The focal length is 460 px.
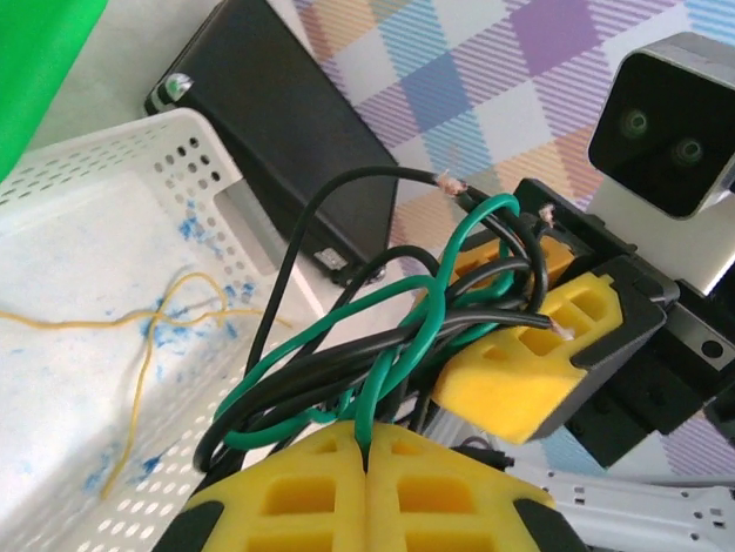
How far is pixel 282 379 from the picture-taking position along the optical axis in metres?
0.10

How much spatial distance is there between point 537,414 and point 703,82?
10.1 centimetres

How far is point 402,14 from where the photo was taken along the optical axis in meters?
0.67

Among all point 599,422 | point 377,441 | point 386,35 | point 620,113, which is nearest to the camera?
point 377,441

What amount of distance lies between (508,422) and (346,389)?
2.27 inches

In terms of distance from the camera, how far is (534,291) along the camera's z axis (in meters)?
0.13

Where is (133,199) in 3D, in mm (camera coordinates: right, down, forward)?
(-193, -63, 375)

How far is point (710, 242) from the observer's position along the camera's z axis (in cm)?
15.2

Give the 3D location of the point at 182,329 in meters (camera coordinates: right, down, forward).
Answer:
(-0.153, 0.044, 0.378)

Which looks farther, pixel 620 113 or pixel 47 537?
pixel 47 537

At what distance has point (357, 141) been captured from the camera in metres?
0.57

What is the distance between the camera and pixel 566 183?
640 millimetres

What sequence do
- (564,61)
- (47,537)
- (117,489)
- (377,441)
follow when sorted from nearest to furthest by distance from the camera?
(377,441) → (47,537) → (117,489) → (564,61)

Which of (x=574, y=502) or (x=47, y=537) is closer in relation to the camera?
(x=47, y=537)

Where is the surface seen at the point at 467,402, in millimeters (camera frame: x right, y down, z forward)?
(27, 35, 126)

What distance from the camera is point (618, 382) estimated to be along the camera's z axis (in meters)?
0.17

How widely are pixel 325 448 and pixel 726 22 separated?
0.67 meters

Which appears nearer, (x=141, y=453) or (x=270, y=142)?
(x=141, y=453)

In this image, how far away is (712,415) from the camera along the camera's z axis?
0.23 meters

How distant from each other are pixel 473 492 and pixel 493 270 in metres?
0.07

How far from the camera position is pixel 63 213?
32.7 centimetres

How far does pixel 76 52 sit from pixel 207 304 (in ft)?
0.69

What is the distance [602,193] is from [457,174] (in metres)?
0.55
